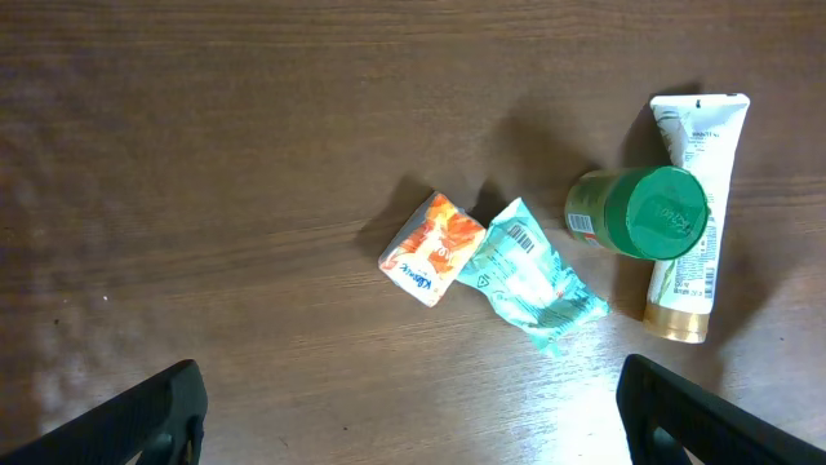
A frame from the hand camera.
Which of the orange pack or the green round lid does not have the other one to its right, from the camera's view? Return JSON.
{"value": "the green round lid"}

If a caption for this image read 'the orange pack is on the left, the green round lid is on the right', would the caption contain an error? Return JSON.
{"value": "no"}

